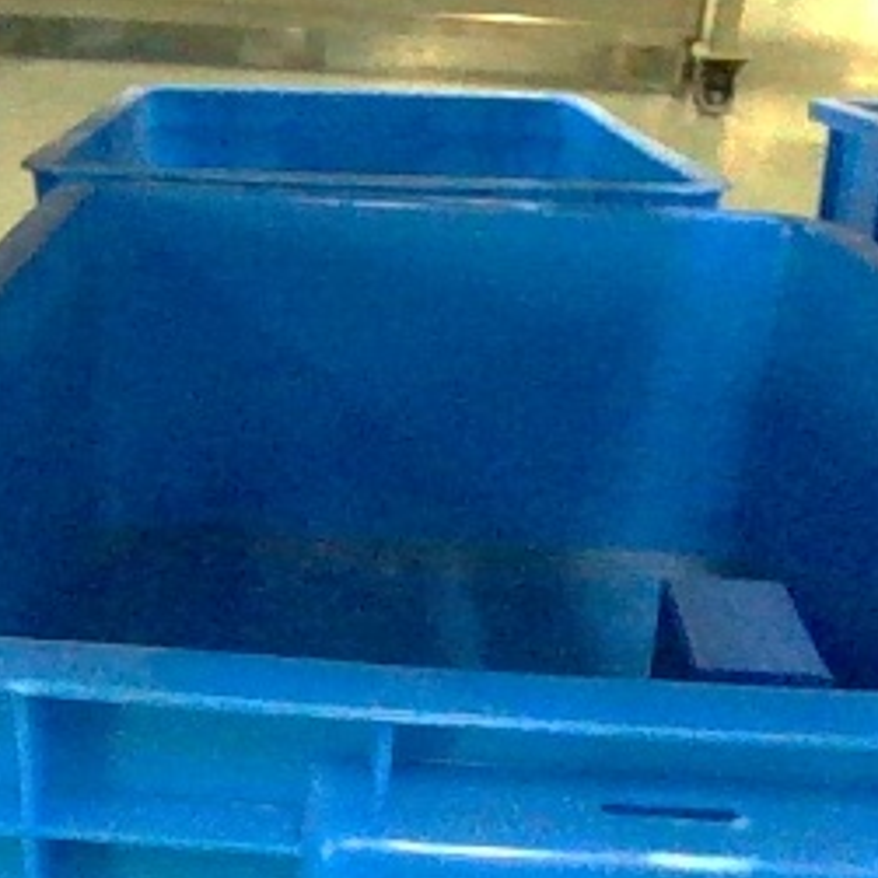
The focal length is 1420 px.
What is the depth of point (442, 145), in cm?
100.4
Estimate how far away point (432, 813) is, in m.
0.200
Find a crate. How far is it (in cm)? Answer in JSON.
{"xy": [473, 145], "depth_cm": 100.3}
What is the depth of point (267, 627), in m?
0.574
